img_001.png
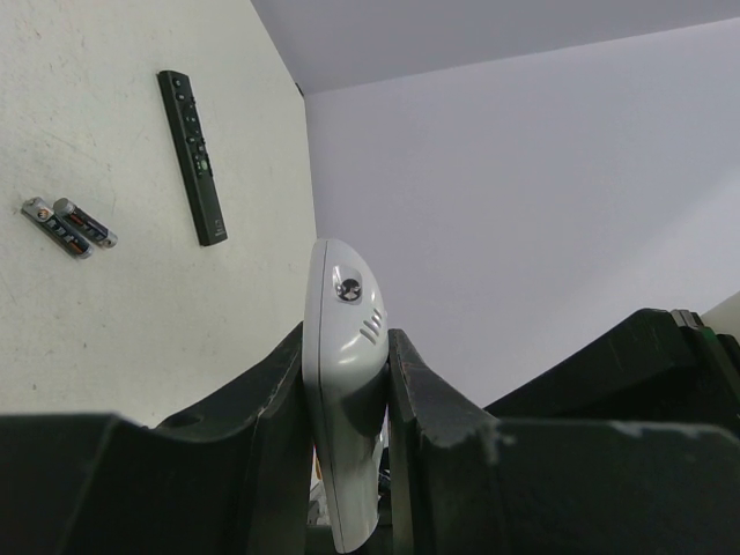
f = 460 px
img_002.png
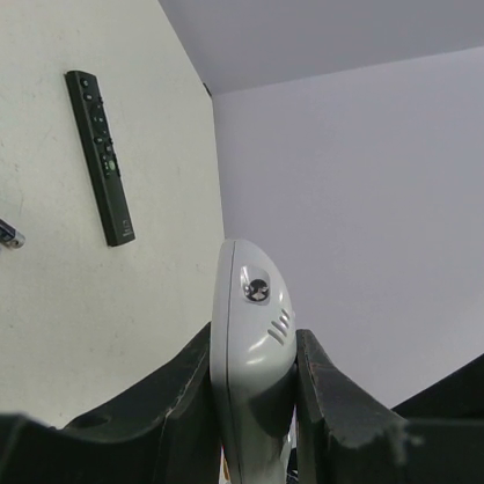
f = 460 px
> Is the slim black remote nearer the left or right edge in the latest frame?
left
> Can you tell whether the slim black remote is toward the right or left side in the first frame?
left
